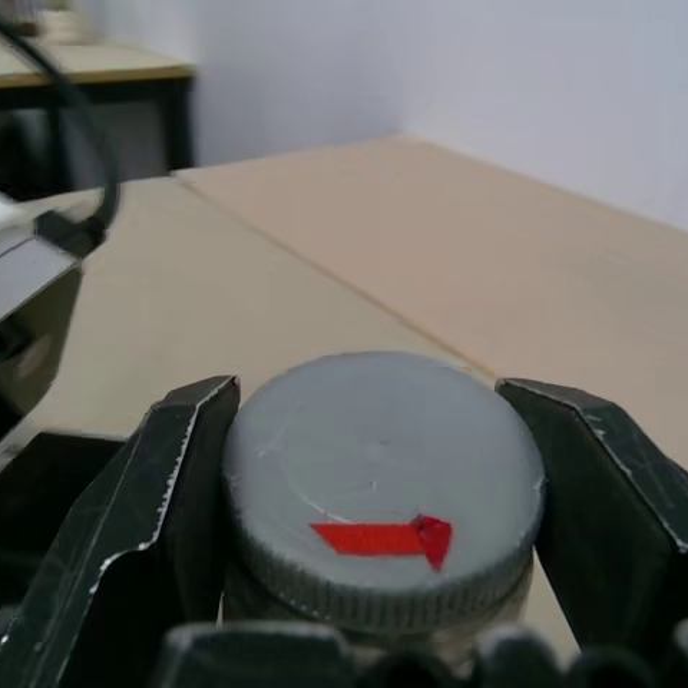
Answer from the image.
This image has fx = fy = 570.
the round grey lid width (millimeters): 43
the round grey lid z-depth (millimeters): 76
